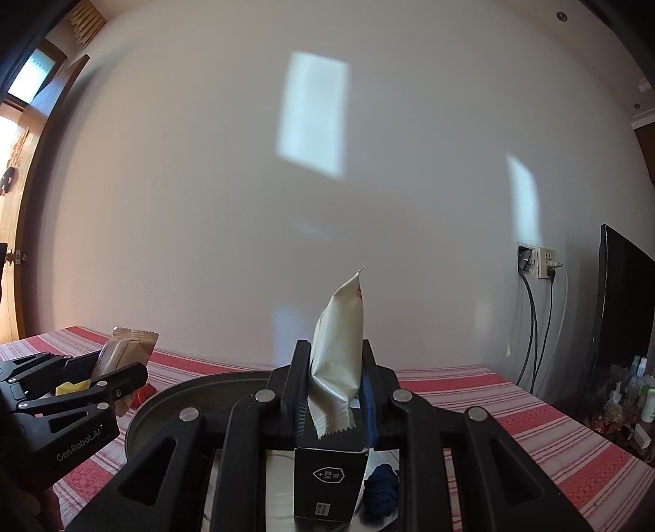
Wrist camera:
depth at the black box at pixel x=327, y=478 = 0.125 m.
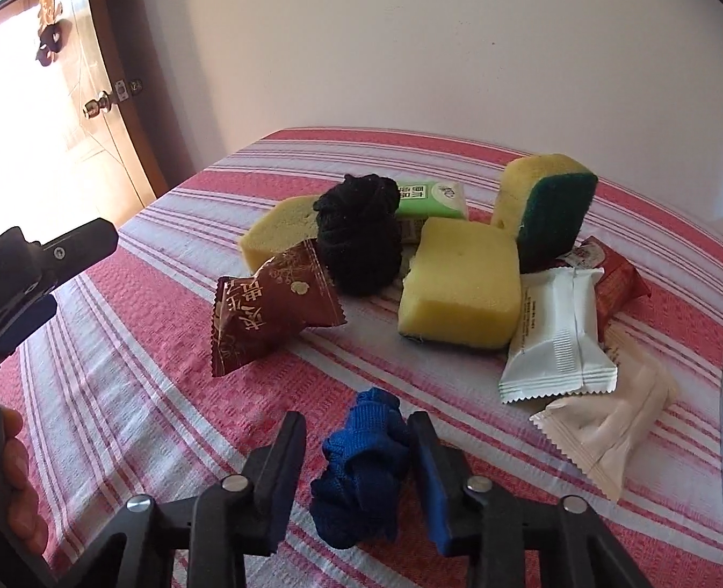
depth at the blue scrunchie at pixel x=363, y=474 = 0.083 m.
